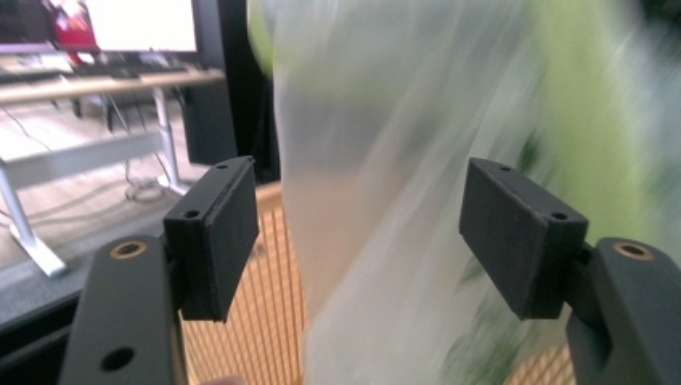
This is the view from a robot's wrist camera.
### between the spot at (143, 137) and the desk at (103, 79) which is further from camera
The spot at (143, 137).

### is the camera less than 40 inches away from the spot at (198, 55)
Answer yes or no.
No.

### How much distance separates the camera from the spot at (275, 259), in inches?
12.5 inches.

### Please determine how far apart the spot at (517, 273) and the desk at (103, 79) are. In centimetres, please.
176.4 centimetres.

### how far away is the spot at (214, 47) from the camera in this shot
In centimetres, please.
175.5 centimetres.

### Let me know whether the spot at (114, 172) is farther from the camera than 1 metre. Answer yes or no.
Yes.

